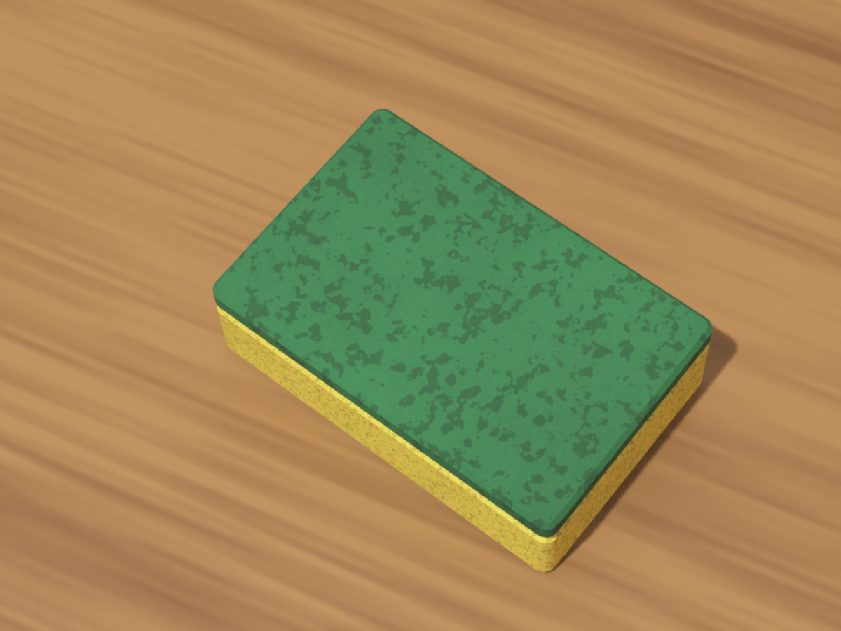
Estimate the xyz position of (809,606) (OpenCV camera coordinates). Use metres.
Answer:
(0.077, 0.057, 0.405)

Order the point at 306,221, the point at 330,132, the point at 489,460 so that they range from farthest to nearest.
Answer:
1. the point at 330,132
2. the point at 306,221
3. the point at 489,460

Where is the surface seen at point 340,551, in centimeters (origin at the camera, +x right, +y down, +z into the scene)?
(-1.6, 4.7, 41.3)

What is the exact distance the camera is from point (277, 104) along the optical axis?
0.462 meters

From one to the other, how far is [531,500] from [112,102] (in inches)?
5.68

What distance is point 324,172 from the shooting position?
42.3 cm

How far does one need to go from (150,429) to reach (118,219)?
0.169 ft

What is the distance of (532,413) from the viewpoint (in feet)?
1.302

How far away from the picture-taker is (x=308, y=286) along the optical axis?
0.411m

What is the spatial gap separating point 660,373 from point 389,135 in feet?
0.252

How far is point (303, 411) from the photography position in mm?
428

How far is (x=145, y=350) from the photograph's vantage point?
1.428 feet

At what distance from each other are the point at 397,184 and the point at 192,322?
5.5cm

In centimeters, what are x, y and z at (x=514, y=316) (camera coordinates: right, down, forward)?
(1.9, 0.0, 40.6)

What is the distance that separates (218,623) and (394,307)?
72 millimetres

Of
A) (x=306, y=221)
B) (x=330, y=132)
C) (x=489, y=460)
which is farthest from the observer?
(x=330, y=132)

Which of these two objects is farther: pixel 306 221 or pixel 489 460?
pixel 306 221

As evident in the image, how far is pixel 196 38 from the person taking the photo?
1.545ft

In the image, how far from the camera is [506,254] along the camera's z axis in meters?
0.413

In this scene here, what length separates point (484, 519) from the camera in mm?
405

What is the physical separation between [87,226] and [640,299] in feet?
0.410
